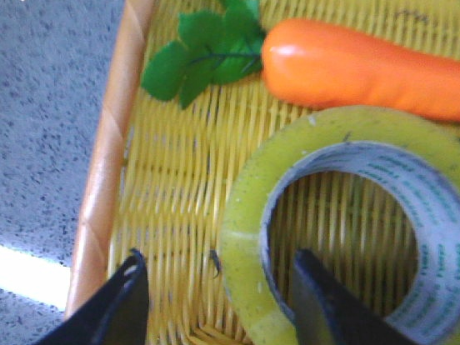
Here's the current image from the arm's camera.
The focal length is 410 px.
Suppose the image is rotated so its right edge becomes the top edge. Would the carrot @ (318,65) be below or above the tape @ (389,147)?
=> Below
Which side edge of the image, left or right, would the carrot @ (318,65) reach first if pushed sideways along the shortest route out?
=> Right
Which has less clearance from the photo's top edge, the tape @ (389,147) or the carrot @ (318,65)?
=> The carrot
